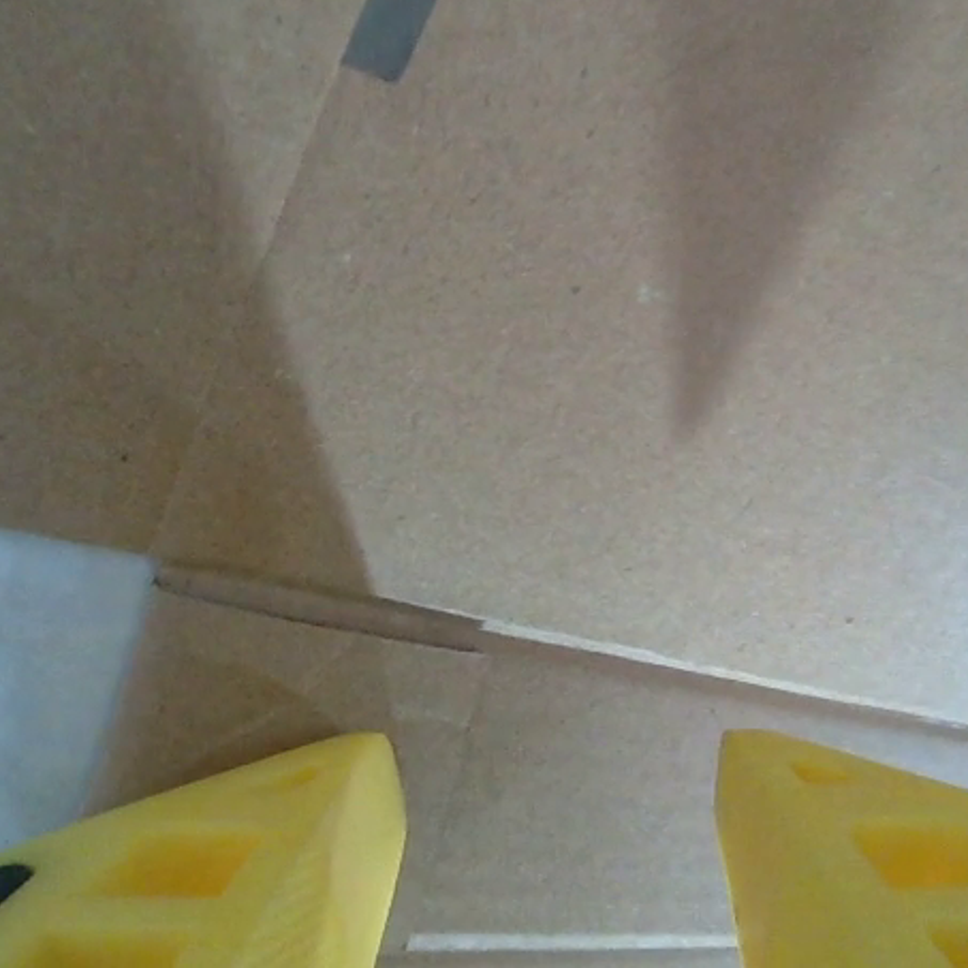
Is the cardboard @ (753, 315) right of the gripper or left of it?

Right.

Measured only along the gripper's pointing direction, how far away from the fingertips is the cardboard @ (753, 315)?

1.8 centimeters.

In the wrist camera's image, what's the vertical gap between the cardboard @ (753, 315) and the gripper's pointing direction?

Up by 4.7 centimeters.

